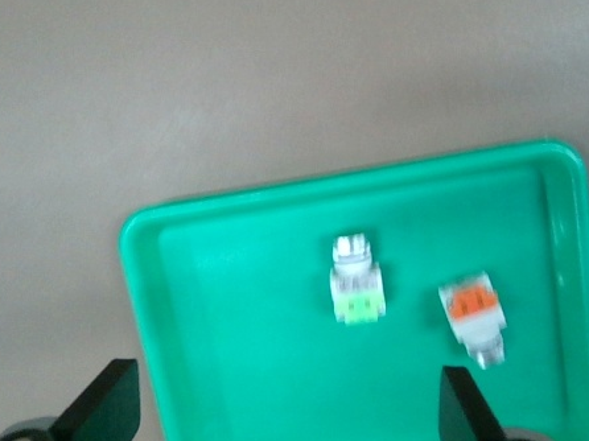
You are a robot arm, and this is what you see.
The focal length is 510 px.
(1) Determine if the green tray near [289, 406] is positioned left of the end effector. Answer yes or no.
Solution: Yes.
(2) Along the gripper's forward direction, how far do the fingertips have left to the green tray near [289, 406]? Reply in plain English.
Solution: The axial distance from the jaws to the green tray near [289, 406] is 9.4 inches.
